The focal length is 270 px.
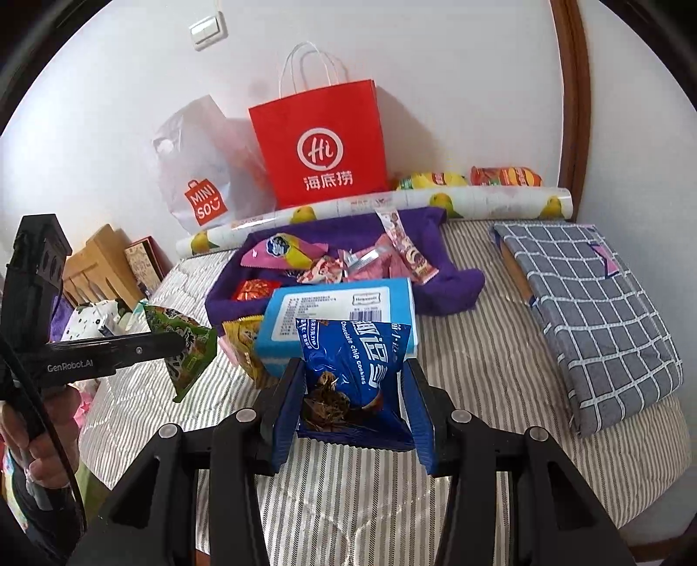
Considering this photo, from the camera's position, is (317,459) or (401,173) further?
(401,173)

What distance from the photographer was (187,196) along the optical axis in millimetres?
474

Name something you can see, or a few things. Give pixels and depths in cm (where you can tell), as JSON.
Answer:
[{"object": "folded grey checked cloth", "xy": [593, 313]}, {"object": "blue chocolate chip cookie packet", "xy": [352, 366], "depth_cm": 10.7}]

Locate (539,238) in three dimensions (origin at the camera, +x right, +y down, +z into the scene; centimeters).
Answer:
(29.0, -9.0, 33.9)

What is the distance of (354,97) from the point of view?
14.18 inches

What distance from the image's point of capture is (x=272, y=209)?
547 millimetres

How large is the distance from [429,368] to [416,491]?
12.6 centimetres

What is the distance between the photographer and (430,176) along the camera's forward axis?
505 mm

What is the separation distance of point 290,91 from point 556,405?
0.682 metres

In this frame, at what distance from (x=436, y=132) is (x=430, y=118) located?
0.034m

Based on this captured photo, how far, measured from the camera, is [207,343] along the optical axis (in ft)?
0.607

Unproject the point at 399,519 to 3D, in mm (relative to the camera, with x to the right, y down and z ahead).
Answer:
(37, 180, 159)

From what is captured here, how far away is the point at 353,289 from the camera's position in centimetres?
28.1

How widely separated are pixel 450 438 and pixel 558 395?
0.226 m

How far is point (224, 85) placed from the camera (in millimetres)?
408

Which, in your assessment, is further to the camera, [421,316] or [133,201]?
[133,201]

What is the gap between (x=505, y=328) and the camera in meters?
0.277

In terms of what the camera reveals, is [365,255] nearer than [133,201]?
Yes
